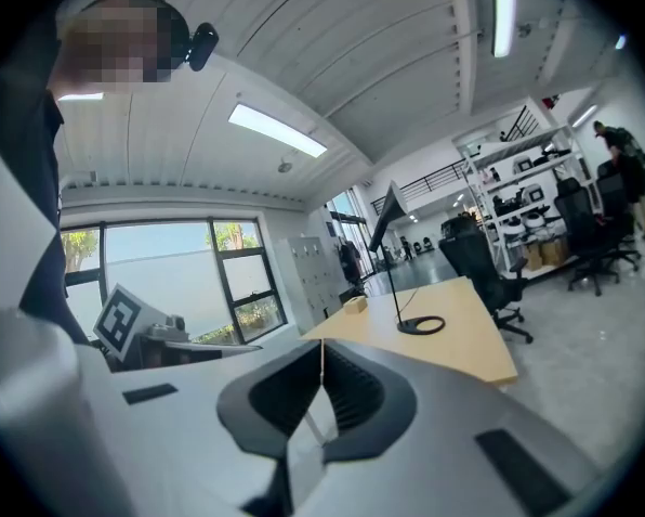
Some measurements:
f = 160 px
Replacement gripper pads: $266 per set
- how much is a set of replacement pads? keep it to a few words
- $266 per set
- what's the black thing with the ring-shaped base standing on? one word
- table
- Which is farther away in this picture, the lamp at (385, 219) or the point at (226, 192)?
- The point at (226, 192) is further away.
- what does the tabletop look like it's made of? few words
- light wood or wood laminate
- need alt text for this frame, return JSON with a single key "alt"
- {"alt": "Wide-angle gripper view of a bright workshop with a table, office chairs, shelving and large windows"}
